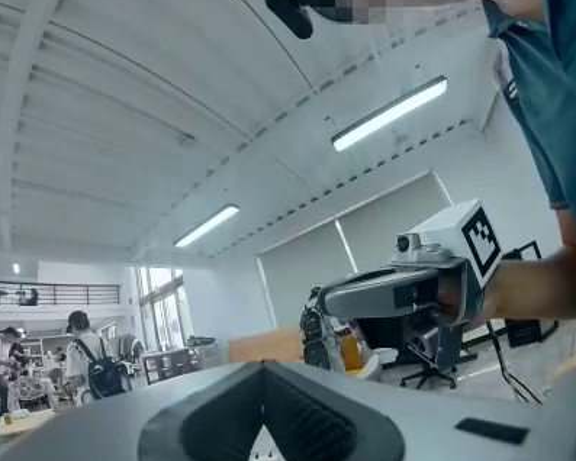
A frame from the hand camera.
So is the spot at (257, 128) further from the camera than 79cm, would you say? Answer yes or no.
Yes
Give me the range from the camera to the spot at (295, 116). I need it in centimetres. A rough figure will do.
Somewhere near 194cm.
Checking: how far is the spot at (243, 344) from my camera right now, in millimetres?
Somewhere near 3818mm.
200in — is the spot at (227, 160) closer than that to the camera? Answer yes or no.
Yes
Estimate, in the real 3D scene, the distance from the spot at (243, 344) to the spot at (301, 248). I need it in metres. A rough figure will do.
About 2.16m.
